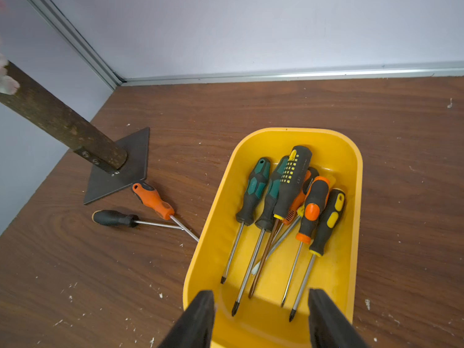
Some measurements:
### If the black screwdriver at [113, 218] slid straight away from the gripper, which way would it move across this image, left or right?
left

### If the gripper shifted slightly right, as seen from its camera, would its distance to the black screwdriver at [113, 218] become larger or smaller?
larger

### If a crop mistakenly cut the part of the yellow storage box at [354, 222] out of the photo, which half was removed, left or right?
right

